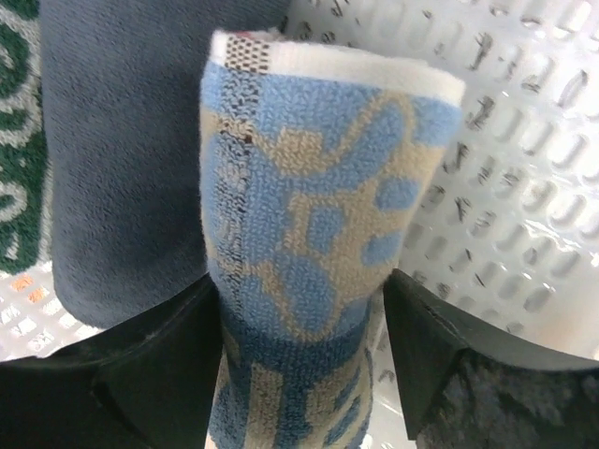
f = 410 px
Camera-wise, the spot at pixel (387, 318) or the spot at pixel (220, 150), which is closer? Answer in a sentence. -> The nearer one is the spot at pixel (220, 150).
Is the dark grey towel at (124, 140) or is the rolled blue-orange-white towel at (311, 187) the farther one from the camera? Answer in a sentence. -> The dark grey towel, it's more distant.
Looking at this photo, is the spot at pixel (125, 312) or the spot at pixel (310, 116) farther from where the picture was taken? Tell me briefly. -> The spot at pixel (125, 312), by depth.
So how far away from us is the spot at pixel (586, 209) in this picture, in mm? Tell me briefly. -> 123 millimeters or so.
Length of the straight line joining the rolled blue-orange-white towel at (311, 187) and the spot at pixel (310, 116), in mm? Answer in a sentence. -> That's roughly 16 millimeters.
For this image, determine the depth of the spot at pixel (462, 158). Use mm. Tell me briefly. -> 135 millimeters.
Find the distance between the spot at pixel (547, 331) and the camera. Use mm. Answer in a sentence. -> That's 138 millimeters.
